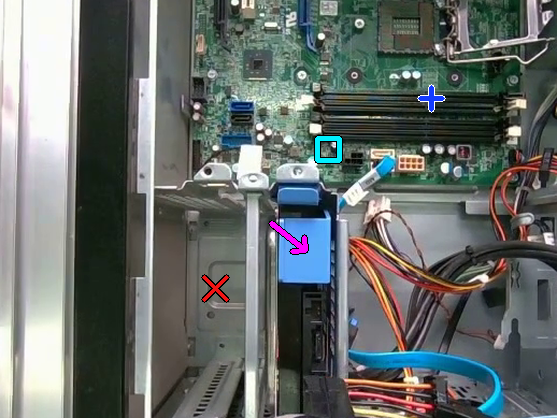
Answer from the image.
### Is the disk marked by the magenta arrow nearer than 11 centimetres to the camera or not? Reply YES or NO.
NO

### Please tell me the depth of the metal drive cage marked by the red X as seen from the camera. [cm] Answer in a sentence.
Its depth is about 32.2 centimetres.

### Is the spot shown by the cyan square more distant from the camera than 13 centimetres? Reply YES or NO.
YES

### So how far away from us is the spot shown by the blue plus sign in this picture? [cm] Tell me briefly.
Depth: 30.7 centimetres.

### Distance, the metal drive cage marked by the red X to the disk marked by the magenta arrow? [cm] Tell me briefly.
16.9 centimetres or so.

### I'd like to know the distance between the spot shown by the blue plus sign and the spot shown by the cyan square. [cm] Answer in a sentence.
My estimate is 8.3 centimetres.

